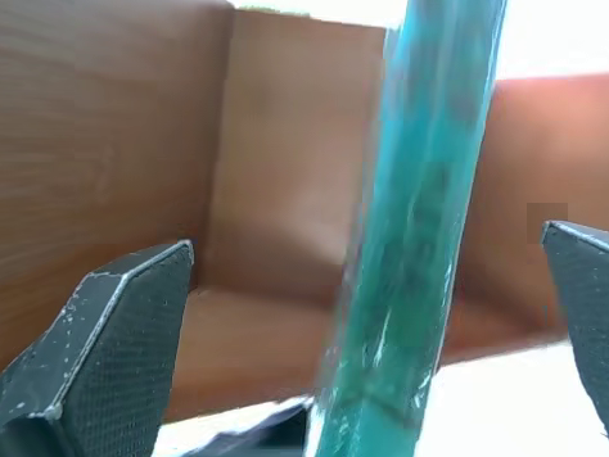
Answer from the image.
farthest of point 581,276 and point 88,360: Point 581,276.
point 179,293 z distance from camera: 0.103 m.
point 423,399 range from camera: 0.089 m.
point 434,238 distance from viewpoint: 0.092 m.
point 571,244 depth estimate: 0.093 m.
